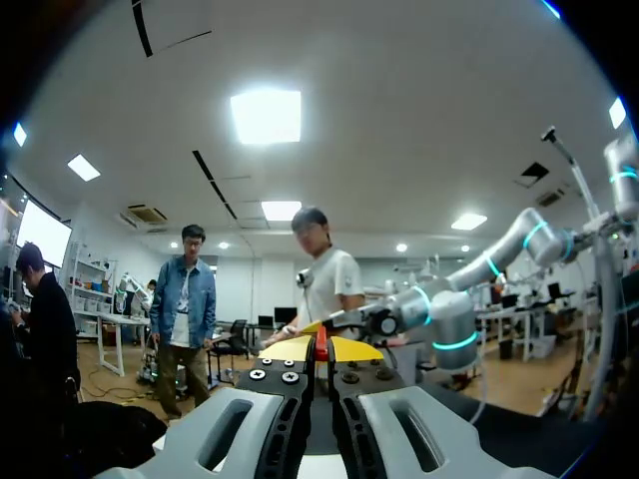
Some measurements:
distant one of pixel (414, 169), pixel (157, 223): pixel (157, 223)
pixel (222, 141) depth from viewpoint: 1.74 metres
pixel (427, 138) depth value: 1.78 metres
